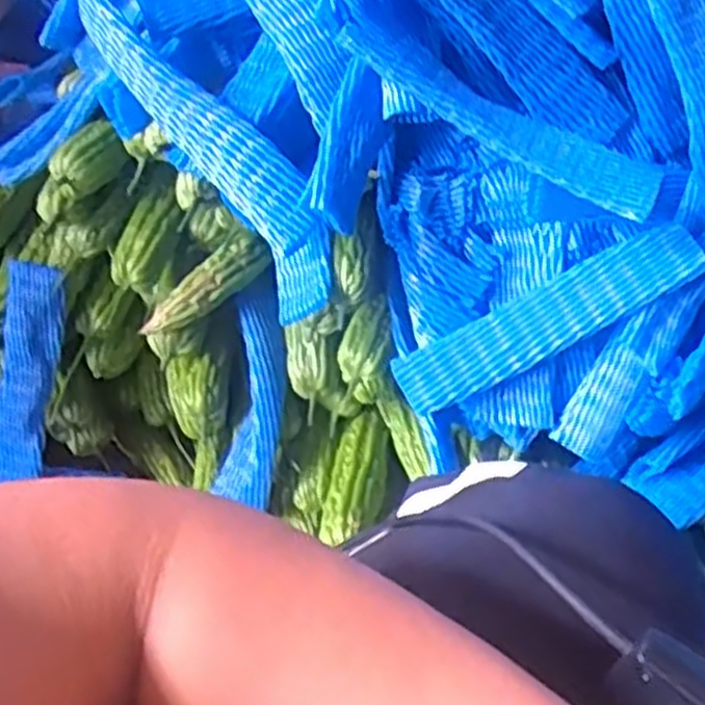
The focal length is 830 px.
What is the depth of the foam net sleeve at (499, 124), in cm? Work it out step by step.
Edge pixels: (337, 37), (657, 201)
True size ≈ 25.4 cm
Apparent size = √((657 − 337)² + (201 − 37)²) = 360 px
Distance = focal length × true size ÷ apparent size = 830 × 25.4 ÷ 360 = 58.6 cm
